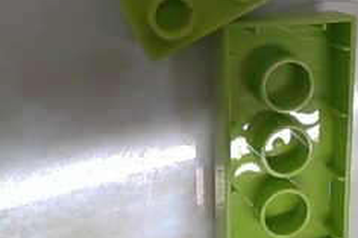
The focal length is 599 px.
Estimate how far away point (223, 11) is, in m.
0.120
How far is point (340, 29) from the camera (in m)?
0.140
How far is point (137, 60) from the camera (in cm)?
13.9
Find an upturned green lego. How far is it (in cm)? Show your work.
Pixel: (285, 147)
Opposite edges: (215, 146), (351, 152)
Span in pixels = sqrt((351 - 215)^2 + (152 - 146)^2) = 136 px
Physical span ≈ 3.2 cm
Depth = focal length * physical span / span in pixels = 599 * 3.2 / 136 = 14.1 cm
